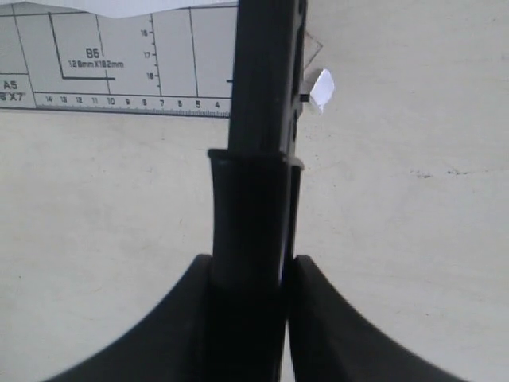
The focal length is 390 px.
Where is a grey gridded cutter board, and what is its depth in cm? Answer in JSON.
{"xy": [163, 63], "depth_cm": 19.6}
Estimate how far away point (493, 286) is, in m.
0.229
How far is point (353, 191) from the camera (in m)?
0.232
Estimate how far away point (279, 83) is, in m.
0.088
